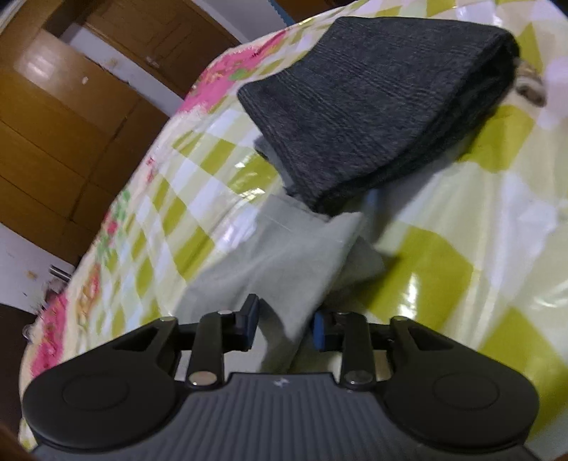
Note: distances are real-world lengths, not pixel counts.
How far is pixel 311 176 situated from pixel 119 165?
2310mm

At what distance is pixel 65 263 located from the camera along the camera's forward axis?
6.271ft

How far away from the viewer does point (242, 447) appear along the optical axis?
0.116ft

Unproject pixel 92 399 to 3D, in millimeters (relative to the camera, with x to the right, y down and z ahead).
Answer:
(-41, 36, 39)

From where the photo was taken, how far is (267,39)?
0.641 meters

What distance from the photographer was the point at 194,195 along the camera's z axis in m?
0.342

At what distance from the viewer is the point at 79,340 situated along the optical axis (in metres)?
0.567

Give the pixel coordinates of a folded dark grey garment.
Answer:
(372, 113)

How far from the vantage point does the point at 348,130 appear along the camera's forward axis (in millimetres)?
153

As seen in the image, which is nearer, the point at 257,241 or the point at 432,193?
the point at 432,193

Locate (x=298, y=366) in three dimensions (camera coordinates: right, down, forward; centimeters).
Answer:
(1.1, 7.0, 13.0)

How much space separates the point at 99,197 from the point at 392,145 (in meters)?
2.437

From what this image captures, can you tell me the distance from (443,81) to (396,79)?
39 mm

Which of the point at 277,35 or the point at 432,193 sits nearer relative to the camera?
the point at 432,193

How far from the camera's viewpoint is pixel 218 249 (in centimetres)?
25.9

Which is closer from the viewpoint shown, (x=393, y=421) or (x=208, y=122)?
(x=393, y=421)

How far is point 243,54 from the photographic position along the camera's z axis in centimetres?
69.3

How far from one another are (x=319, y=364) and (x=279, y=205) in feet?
0.353
